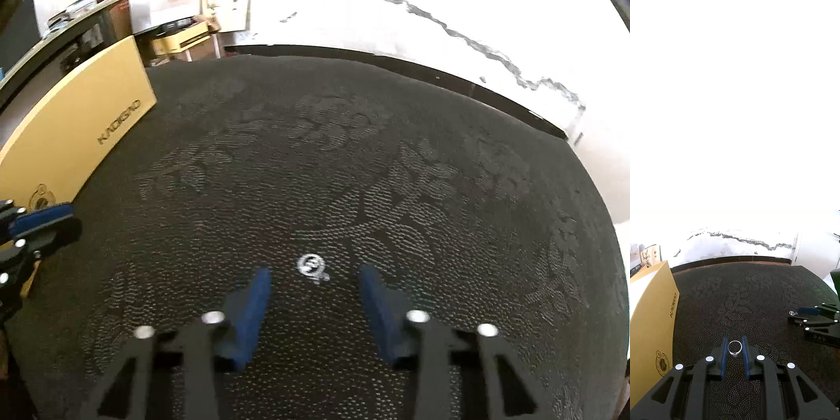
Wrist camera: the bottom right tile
Prompt: Which object lies further away from the lens, the spot at pixel [728, 284] or the large yellow box at [652, 315]?
Response: It's the spot at pixel [728, 284].

Prompt: hey which is further back, the dark tablecloth at [733, 300] or the spot at pixel [746, 232]
Response: My answer is the spot at pixel [746, 232].

Prompt: depth check: the spot at pixel [764, 311] vs the spot at pixel [704, 332], which is farther
Response: I'd go with the spot at pixel [764, 311].

Prompt: How far apart, point to point, are the dark tablecloth at [733, 300] and the spot at pixel [746, 232]? A rough figure will do.
Response: It comes to 57 in.

Prompt: Verify: the spot at pixel [732, 261] has smaller depth from the camera than the charm at [792, 313].
Response: No

Prompt: Need depth of the spot at pixel [719, 323] from the camera. A rough figure will do.
Response: It's roughly 8 in from the lens.

Prompt: What's the camera depth reading for the spot at pixel [805, 264]? A rough figure will do.
Response: The depth is 47 in.

Prompt: Determine the distance from the large yellow box at [652, 315] to the spot at pixel [732, 261]. A rough figure will do.
Response: Around 61 in, point to point.

